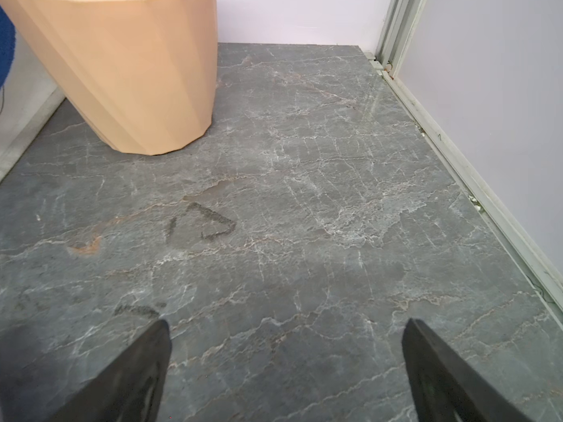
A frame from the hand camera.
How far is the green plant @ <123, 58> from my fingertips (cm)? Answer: 17.4 centimetres
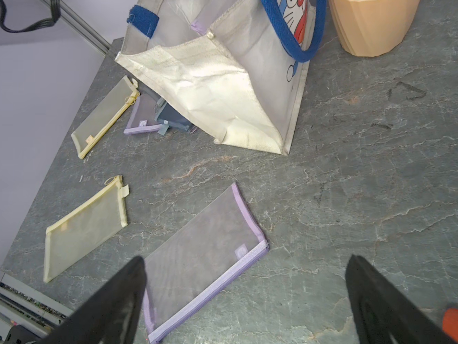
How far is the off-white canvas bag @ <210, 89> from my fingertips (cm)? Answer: 25.3 centimetres
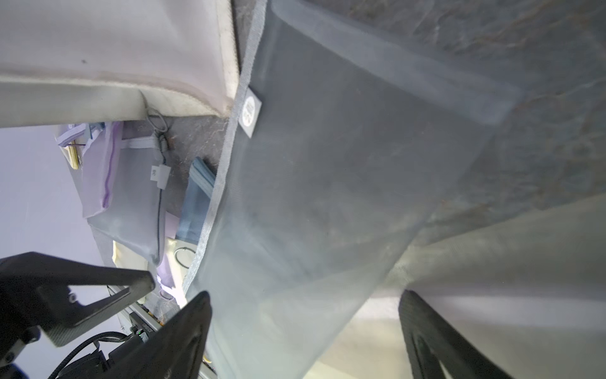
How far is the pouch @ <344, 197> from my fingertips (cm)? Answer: 5.3 centimetres
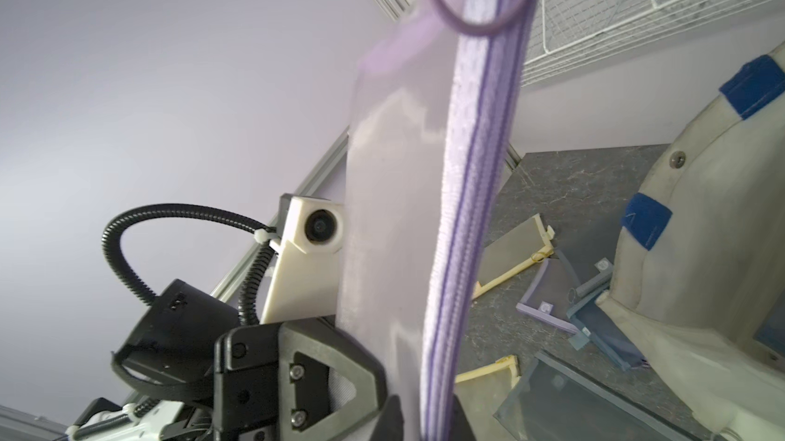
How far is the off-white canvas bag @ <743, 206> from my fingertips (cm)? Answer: 37.5 centimetres
